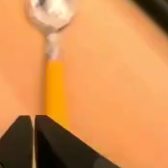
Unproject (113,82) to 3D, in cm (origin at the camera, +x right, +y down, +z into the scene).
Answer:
(2.1, -0.1, 25.6)

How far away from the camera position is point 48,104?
0.218 metres

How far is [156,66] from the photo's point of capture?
28.0 centimetres

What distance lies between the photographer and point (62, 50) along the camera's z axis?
253 millimetres

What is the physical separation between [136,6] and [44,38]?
10.0cm

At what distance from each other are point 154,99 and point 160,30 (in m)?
0.073

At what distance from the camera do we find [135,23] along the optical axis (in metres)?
0.295

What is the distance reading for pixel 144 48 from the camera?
285 mm

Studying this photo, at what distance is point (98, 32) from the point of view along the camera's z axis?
27.5cm

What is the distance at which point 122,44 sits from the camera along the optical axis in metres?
0.278

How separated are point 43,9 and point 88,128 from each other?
101 millimetres

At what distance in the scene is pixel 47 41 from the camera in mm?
251

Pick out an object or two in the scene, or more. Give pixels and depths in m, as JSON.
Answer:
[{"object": "spoon", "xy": [51, 24], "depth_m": 0.253}]

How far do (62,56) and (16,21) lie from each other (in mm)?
48

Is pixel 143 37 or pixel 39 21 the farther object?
pixel 143 37

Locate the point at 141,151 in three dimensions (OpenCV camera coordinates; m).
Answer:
(0.038, 0.047, 0.237)
